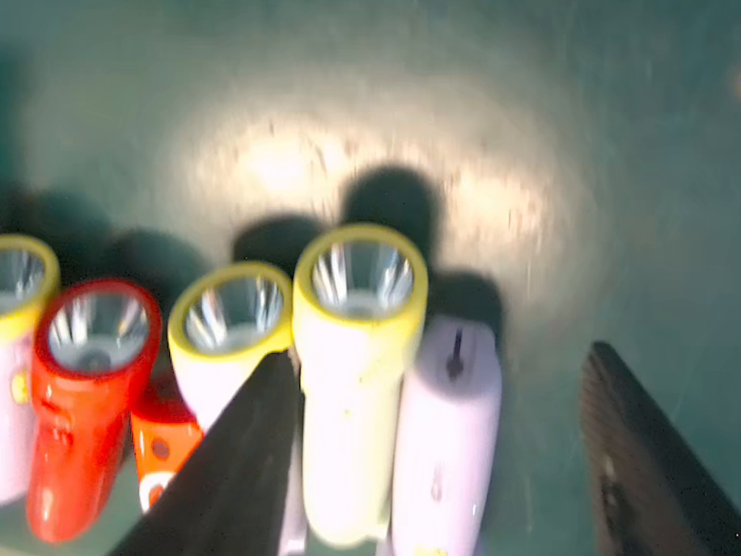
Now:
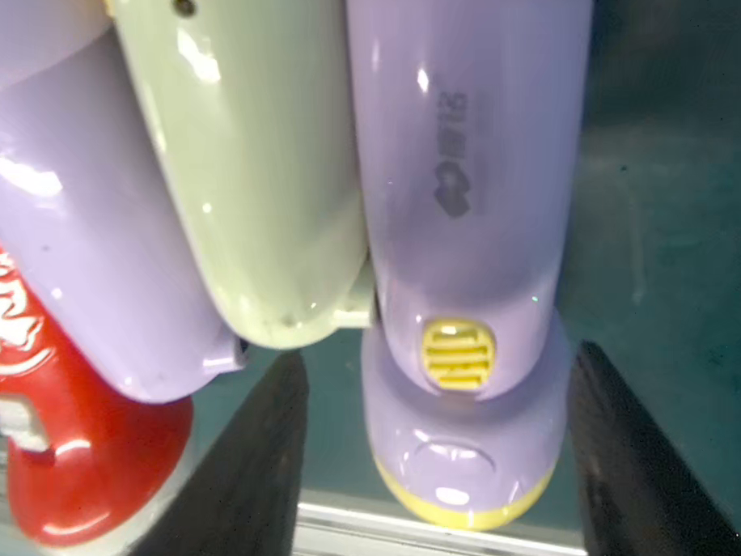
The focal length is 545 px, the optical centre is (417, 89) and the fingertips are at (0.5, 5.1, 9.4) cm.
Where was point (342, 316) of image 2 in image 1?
[369, 531]
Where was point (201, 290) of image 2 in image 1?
[296, 505]
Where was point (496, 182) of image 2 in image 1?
[453, 494]
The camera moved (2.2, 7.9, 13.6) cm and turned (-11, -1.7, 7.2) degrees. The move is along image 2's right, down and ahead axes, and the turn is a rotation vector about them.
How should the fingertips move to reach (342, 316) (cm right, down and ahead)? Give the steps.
In image 1: (369, 531)
Lens distortion: small
Corrected for the turn = (369, 531) rotated by (11, 1.7, -7.2) degrees = (433, 380)
Shift in x = 433 - 342 = 91 px
Pixels from centre = 433 - 417 = 16 px
Depth = (focal length * move right - pixels from centre * move ahead) / shift = (545 * 2.2 - 16 * 13.6) / 91 = (1199 - 217.6) / 91 = 981.4 / 91 = 10.8 cm
Right of the camera ≈ -1.5 cm
Down from the camera ≈ 4.2 cm
Offset = (right, down, depth) - fingertips = (-1.5, 4.2, 10.8) - (0.5, 5.1, 9.4) = (-2.0, -0.9, 1.4) cm
Between the fingers? no
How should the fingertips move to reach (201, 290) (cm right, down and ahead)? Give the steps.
In image 1: (296, 505)
Lens distortion: small
Corrected for the turn = (296, 505) rotated by (11, 1.7, -7.2) degrees = (366, 367)
Shift in x = 366 - 201 = 165 px
Pixels from centre = 366 - 417 = -51 px
Depth = (focal length * move right - pixels from centre * move ahead) / shift = (545 * 2.2 - (-51) * 13.6) / 165 = (1199 - (-693.6)) / 165 = 1892.6 / 165 = 11.5 cm
Right of the camera ≈ -4.6 cm
Down from the camera ≈ 4.0 cm
Offset = (right, down, depth) - fingertips = (-4.6, 4.0, 11.5) - (0.5, 5.1, 9.4) = (-5.1, -1.1, 2.1) cm
Between the fingers? no
